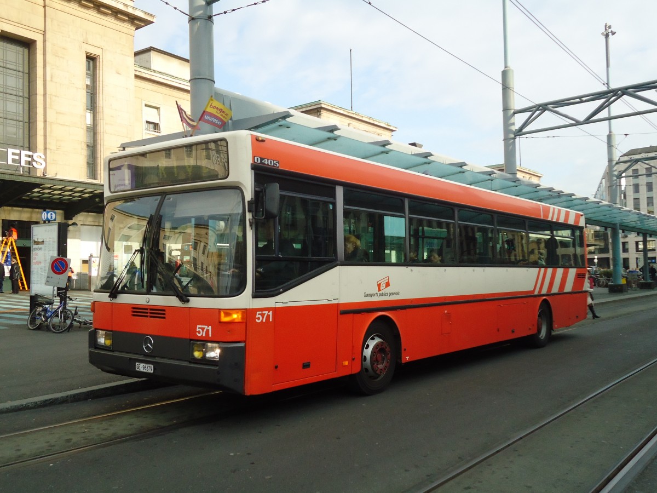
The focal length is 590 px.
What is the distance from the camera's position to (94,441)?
5496mm

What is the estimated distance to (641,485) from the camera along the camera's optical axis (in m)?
4.55

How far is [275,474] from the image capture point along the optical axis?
4.67 meters

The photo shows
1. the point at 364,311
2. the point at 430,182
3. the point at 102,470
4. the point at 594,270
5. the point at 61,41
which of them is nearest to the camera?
the point at 102,470

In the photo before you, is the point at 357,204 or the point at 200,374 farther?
the point at 357,204

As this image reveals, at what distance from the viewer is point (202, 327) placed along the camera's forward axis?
229 inches

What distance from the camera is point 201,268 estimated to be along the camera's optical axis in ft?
19.5

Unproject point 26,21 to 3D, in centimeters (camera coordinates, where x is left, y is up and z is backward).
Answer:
(1548, 1150, -3006)

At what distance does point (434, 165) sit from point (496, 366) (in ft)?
16.3

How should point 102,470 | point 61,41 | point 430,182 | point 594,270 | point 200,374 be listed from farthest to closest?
point 594,270 → point 61,41 → point 430,182 → point 200,374 → point 102,470

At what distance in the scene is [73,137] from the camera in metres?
31.6

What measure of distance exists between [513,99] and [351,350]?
50.5 feet

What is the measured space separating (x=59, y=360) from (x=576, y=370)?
332 inches

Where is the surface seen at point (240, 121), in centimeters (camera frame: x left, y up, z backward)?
(146, 207, -970)

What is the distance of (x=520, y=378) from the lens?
8.83 m

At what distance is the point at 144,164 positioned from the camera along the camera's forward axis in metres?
6.67

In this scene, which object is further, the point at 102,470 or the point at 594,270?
the point at 594,270

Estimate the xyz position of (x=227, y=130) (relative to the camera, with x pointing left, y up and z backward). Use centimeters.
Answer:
(177, 203, -1031)

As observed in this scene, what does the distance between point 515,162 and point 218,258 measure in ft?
52.8

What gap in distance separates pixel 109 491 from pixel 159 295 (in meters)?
2.28

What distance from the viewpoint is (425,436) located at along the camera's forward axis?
5.76 metres

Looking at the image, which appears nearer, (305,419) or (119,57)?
(305,419)

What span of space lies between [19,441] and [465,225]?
23.1 feet
